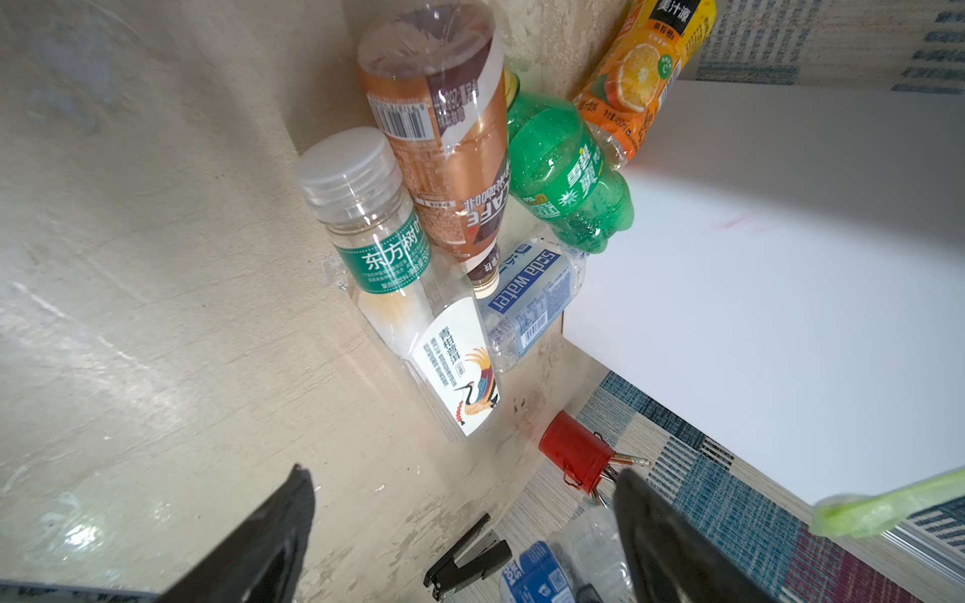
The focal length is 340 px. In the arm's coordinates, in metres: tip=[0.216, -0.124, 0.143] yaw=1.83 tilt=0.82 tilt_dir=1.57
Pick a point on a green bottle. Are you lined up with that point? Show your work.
Green bottle: pixel (564, 181)
Going straight down, the gripper lands at: (268, 283)
Error right in the image ≈ 0.156 m
Error up in the image ≈ 0.024 m
Image right, in the arm's axes = (cos(yaw), sin(yaw)) = (cos(1.83), sin(1.83)) = (-0.256, 0.967)
Image up, in the arm's axes = (-sin(yaw), cos(yaw)) = (-0.967, -0.256)
Move = error right * image right + error up * image up = 0.156 * (-0.256, 0.967) + 0.024 * (-0.967, -0.256) = (-0.063, 0.145) m
New position = tip + move = (0.216, -0.124) + (-0.063, 0.145) = (0.153, 0.021) m
Distance to move = sqrt((-0.063)^2 + 0.145^2) = 0.158 m
Lined up (within 0.02 m)? 0.158 >= 0.02, so no
